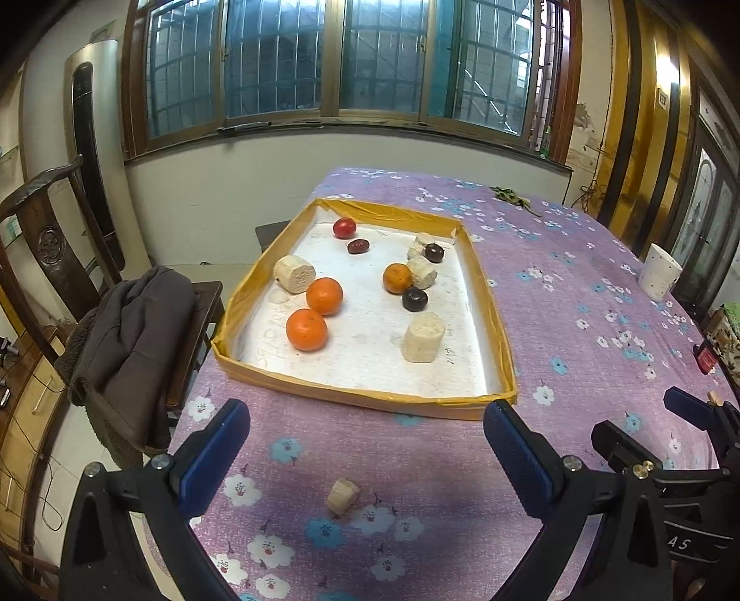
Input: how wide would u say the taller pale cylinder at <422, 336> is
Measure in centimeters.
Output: 3.1 centimeters
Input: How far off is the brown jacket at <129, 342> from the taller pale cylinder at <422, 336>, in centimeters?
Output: 61.1 centimeters
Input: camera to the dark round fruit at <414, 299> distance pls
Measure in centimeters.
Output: 28.0 centimeters
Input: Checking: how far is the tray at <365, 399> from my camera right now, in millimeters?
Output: 175 millimeters
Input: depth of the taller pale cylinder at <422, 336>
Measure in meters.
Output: 0.220 meters
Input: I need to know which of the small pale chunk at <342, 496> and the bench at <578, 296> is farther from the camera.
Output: the bench
